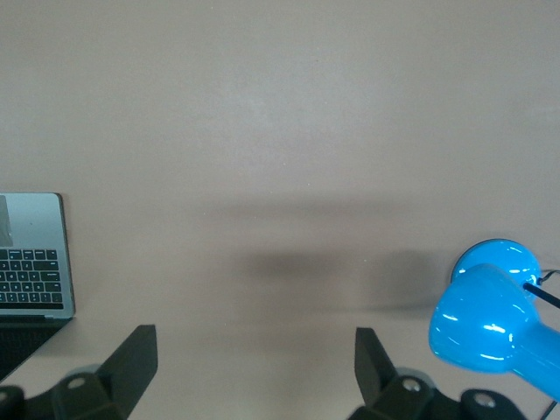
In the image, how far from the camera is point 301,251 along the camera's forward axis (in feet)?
1.796

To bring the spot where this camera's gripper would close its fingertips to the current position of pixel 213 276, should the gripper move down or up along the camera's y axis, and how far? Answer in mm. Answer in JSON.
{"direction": "down", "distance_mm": 46}

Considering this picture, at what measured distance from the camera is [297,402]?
1.957 feet

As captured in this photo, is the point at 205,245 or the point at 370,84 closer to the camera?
the point at 370,84

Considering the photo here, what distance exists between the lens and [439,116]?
509 millimetres

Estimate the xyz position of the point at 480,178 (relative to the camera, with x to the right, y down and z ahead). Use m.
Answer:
(0.310, -0.052, 0.525)

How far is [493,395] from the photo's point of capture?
0.096 metres

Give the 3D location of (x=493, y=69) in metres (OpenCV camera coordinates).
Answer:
(0.312, -0.210, 0.497)

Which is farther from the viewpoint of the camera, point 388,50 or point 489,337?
point 388,50

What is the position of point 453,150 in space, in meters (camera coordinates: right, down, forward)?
(0.264, -0.094, 0.518)

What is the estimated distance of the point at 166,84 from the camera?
504mm

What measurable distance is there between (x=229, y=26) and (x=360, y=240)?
1.242ft

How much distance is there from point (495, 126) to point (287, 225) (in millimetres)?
352

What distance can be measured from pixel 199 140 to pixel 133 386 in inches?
17.11

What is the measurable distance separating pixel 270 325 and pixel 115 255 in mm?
282

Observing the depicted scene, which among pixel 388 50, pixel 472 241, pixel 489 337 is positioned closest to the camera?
pixel 489 337

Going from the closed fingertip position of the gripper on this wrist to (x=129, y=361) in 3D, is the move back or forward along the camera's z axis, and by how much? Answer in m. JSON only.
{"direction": "back", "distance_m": 0.042}

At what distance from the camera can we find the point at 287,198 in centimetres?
53.2

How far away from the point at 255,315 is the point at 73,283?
309 millimetres

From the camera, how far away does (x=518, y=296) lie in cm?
32.3

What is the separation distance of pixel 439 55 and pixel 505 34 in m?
0.097

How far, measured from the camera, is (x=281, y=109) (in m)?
0.509

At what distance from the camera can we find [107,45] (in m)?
0.495

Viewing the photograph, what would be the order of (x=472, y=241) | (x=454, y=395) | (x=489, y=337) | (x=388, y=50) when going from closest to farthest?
(x=489, y=337)
(x=388, y=50)
(x=472, y=241)
(x=454, y=395)

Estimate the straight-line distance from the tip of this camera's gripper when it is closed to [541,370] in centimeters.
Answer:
26.7

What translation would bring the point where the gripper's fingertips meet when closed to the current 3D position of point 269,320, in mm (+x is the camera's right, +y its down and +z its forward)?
(-10, 124, 405)

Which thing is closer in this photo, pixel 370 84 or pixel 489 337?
pixel 489 337
